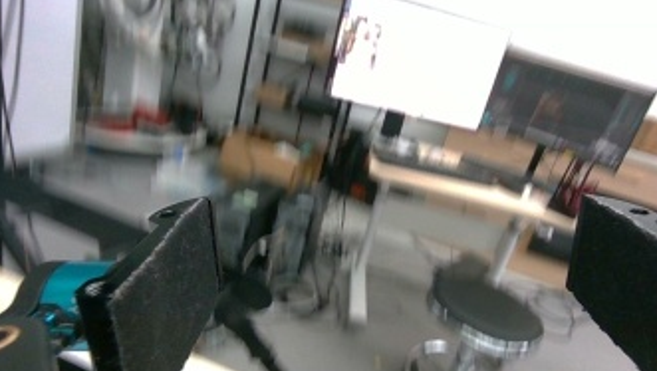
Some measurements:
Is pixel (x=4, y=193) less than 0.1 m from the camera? No
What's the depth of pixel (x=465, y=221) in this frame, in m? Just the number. 1.85
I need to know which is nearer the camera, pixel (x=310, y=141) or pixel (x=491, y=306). pixel (x=491, y=306)
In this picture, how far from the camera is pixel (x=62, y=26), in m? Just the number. 2.07
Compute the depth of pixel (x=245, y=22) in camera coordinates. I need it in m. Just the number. 3.28
